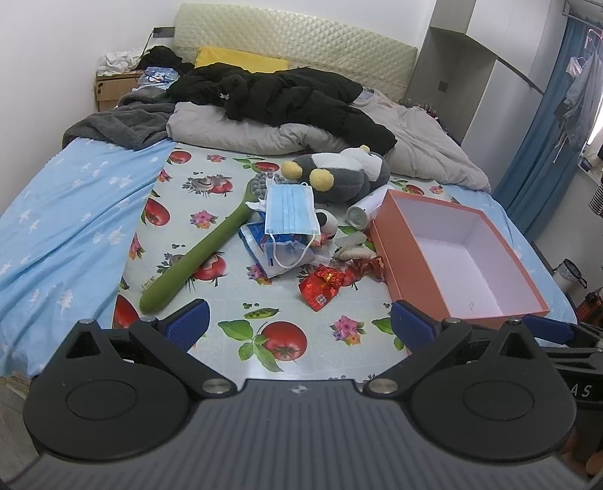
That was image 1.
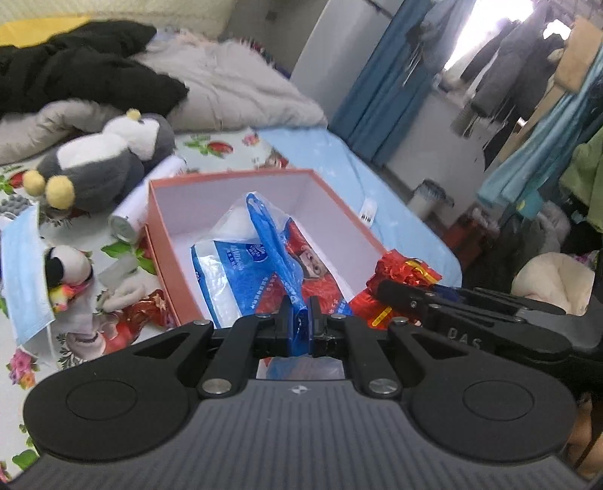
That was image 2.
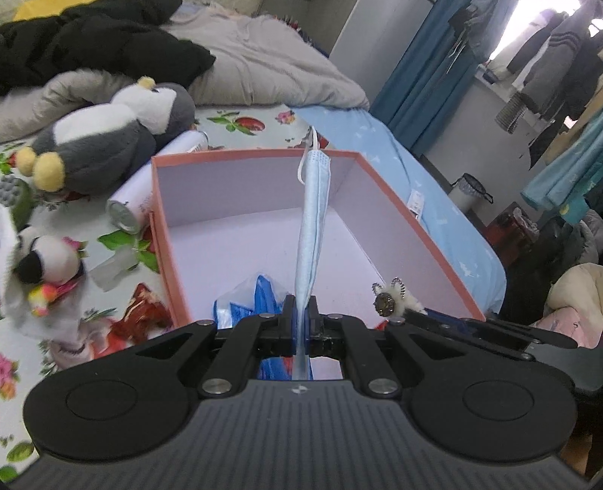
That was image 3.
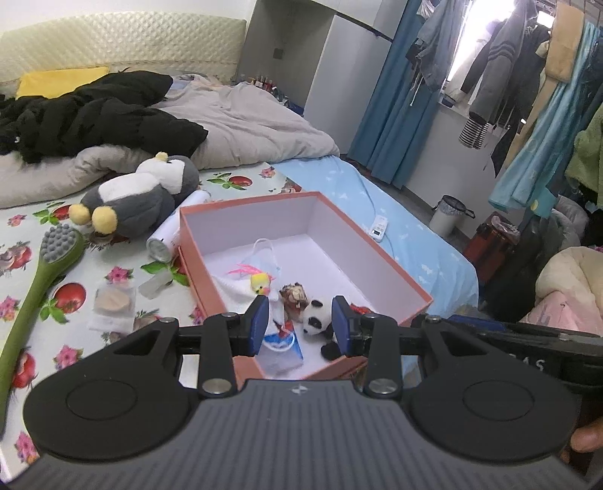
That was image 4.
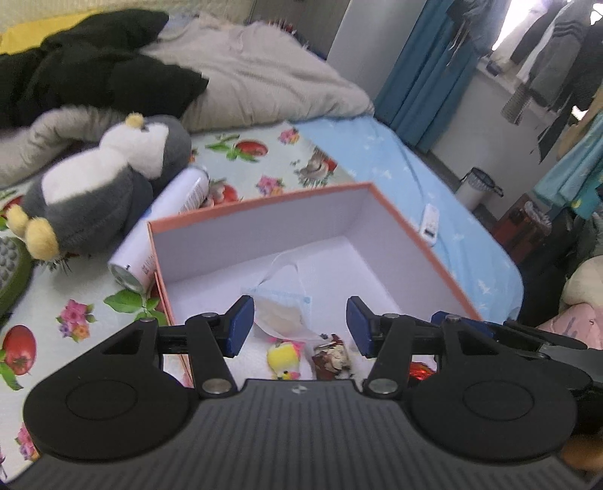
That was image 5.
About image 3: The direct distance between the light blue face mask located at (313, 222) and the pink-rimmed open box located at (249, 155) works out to 21 centimeters.
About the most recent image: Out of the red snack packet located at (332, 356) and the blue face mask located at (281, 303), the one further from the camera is the blue face mask.
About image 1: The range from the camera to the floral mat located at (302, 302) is 47 centimeters.
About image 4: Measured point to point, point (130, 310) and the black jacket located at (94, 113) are 56 centimeters apart.
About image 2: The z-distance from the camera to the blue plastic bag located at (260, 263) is 18 centimeters.
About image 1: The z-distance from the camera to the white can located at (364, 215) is 63 centimeters.
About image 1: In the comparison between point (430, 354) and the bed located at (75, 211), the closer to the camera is point (430, 354).
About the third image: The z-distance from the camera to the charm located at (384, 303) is 21 centimeters.
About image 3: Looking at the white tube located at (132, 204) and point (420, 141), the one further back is point (420, 141).
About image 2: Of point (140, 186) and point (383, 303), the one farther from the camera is point (140, 186).
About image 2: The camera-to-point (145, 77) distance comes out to 47 centimeters.
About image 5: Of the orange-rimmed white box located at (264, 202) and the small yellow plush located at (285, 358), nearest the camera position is the small yellow plush.
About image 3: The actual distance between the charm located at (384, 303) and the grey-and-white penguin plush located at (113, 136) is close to 37 centimeters.
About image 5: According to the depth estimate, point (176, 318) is 31 centimeters from the camera.
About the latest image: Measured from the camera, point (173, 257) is 30 centimeters away.
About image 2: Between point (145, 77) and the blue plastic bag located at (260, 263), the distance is 56 centimeters.
